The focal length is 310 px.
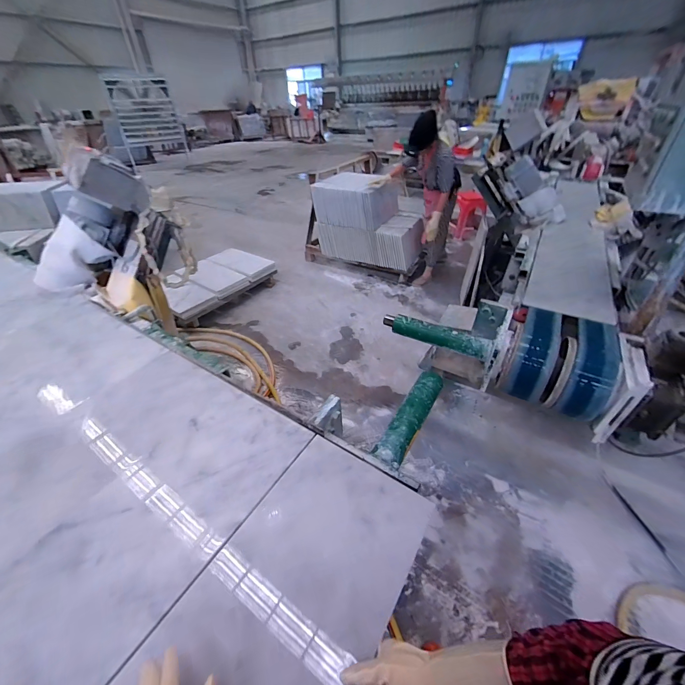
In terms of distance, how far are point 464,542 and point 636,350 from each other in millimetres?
963

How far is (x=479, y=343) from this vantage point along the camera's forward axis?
1236 millimetres

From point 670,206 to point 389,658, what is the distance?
4.456 ft

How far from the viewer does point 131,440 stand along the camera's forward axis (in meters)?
0.74

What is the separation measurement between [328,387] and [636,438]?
165.0cm

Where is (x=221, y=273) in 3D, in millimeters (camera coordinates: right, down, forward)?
(-964, -548, 2480)

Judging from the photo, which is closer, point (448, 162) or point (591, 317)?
point (591, 317)

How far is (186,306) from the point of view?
235.7cm

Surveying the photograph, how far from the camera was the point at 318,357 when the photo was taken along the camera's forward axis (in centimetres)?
209.8

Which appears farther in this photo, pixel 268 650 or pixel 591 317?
pixel 591 317

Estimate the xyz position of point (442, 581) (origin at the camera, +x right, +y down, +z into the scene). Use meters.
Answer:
(0.366, 0.871, 1.134)

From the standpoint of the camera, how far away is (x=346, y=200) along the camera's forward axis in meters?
2.55

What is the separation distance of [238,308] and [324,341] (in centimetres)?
100.3

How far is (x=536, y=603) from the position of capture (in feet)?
3.54

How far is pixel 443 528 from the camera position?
1.28 meters

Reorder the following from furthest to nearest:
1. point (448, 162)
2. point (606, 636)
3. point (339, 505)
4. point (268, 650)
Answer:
point (448, 162) > point (339, 505) > point (268, 650) > point (606, 636)

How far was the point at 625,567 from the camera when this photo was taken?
116.9 cm

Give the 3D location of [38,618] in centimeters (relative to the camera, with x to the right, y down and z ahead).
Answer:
(-48.6, 44.0, 49.6)

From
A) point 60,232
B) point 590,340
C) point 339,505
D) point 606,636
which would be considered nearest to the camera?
point 606,636

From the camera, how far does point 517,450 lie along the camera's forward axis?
1546mm

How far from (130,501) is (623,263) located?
92.99 inches

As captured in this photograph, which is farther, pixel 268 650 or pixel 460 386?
pixel 460 386

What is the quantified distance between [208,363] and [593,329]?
1366 millimetres
